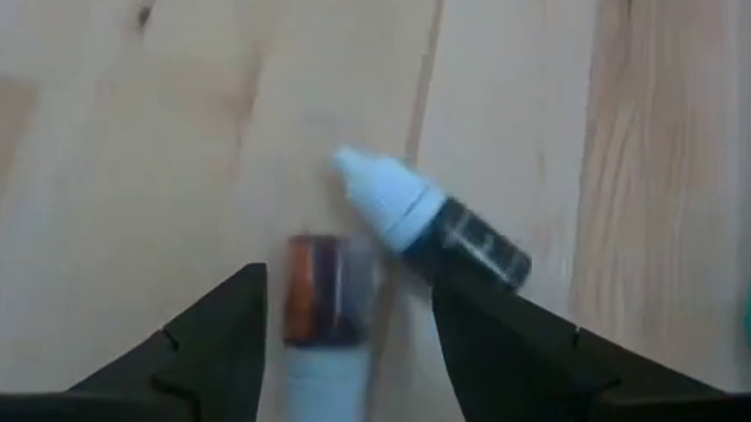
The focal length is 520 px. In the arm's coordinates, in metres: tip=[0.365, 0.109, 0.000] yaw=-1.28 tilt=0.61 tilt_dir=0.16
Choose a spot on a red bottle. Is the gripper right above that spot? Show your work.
Red bottle: pixel (324, 295)
Spot straight below the gripper: (346, 284)
Gap right in the picture ≈ -0.005 m
Gap up in the picture ≈ -0.003 m
Picture right, in the arm's axes = (cos(yaw), sin(yaw)) = (cos(-1.28), sin(-1.28)) = (0.287, -0.958)
Picture up, in the arm's axes = (-sin(yaw), cos(yaw)) = (0.958, 0.287)
Move = gap right × picture right + gap up × picture up = -0.005 × (0.287, -0.958) + (-0.003) × (0.958, 0.287) = (-0.004, 0.004) m
New position = tip + move = (0.365, 0.109) + (-0.004, 0.004) = (0.361, 0.113) m
Distance to move = √((-0.004)² + 0.004²) = 0.006 m
Lined up (within 0.02 m)? 0.006 < 0.02, so yes
